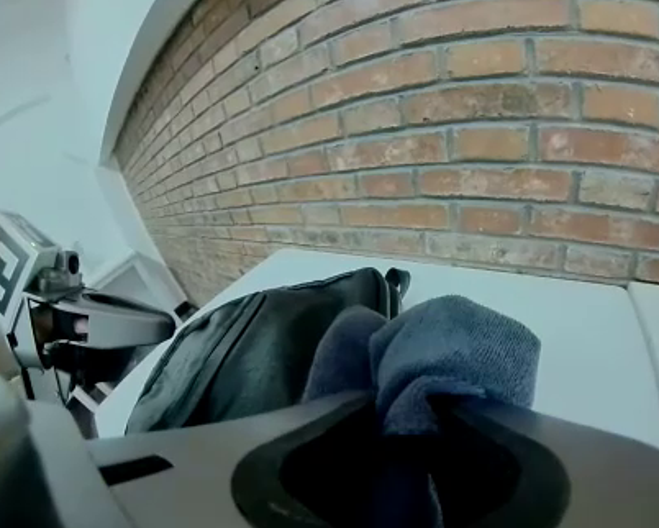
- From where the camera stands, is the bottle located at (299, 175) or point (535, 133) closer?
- can't see any bottle
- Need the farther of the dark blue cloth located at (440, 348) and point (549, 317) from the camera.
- point (549, 317)
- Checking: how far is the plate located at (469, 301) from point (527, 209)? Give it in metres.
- plate not found
